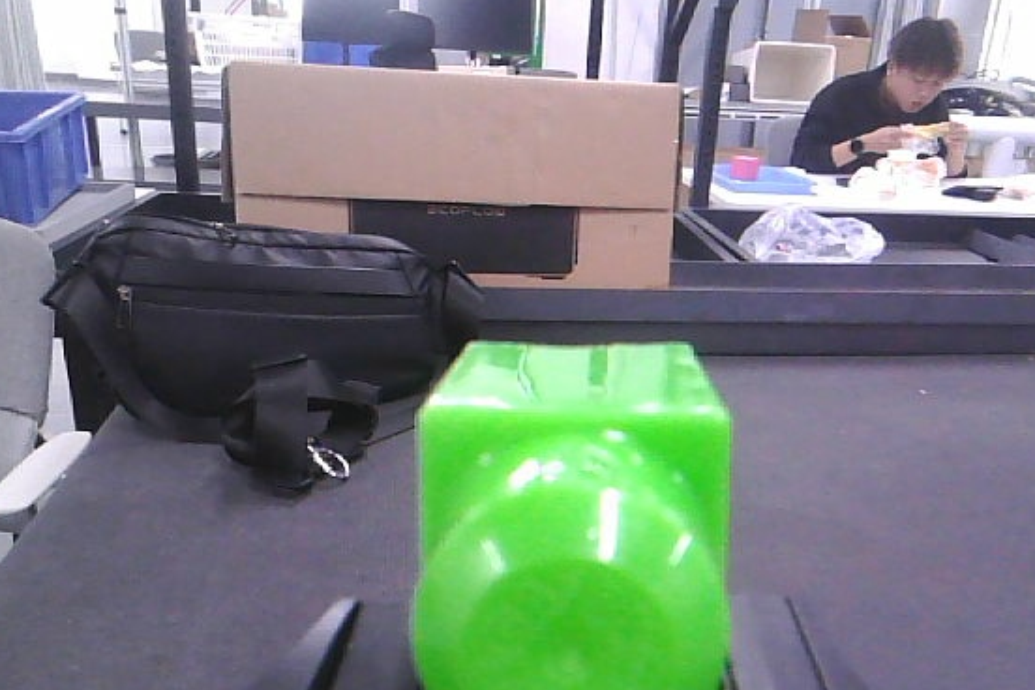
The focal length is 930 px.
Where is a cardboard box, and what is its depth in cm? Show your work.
Pixel: (533, 180)
Endpoints: (230, 165), (675, 189)
Span in pixels = sqrt((675 - 230)**2 + (189 - 165)**2) = 446 px
Physical span ~ 44.6 cm
Depth = focal length * physical span / span in pixels = 930 * 44.6 / 446 = 93.0 cm
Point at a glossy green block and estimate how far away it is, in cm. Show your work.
Pixel: (570, 602)
Endpoints: (415, 612), (726, 615)
Span in pixels = sqrt((726 - 415)**2 + (615 - 612)**2) = 311 px
Physical span ~ 2.8 cm
Depth = focal length * physical span / span in pixels = 930 * 2.8 / 311 = 8.4 cm
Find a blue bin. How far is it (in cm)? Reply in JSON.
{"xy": [34, 164], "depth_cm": 139.4}
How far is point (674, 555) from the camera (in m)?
0.08
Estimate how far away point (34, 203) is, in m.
1.39
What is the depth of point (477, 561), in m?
0.08
